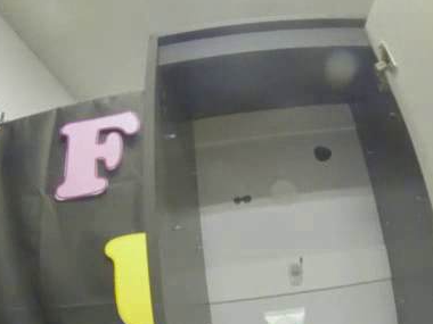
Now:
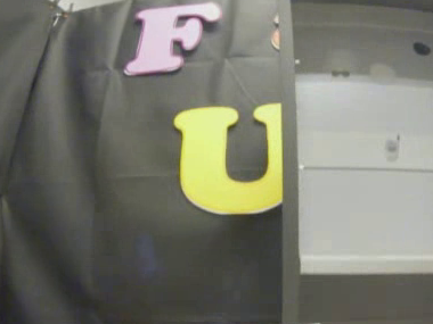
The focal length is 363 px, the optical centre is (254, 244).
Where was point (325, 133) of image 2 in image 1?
[228, 267]
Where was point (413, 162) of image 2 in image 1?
[317, 281]
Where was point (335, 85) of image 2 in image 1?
[237, 214]
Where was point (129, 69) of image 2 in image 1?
[58, 194]
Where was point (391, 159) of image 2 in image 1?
[295, 283]
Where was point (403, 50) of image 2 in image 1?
[304, 159]
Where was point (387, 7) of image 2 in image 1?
[286, 111]
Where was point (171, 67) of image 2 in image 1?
[97, 190]
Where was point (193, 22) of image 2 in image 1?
[113, 136]
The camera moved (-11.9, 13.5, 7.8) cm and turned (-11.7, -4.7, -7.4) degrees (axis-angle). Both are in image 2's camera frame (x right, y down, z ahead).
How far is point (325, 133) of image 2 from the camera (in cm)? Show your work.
In image 1: (228, 267)
Lens distortion: too large to triangulate
Estimated depth ≈ 64.6 cm
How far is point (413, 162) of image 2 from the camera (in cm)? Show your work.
In image 1: (317, 281)
Lens distortion: too large to triangulate
Estimated depth ≈ 62.1 cm
